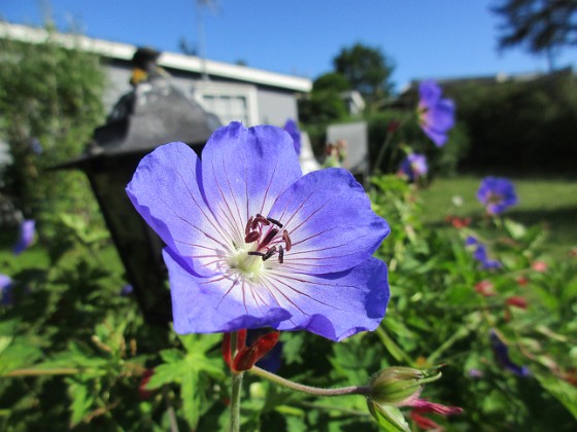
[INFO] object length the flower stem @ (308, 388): 2.3 cm
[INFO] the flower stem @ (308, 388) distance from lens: 10.6 cm
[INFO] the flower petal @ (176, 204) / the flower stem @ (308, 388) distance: 4.3 cm
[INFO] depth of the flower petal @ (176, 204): 10.4 cm
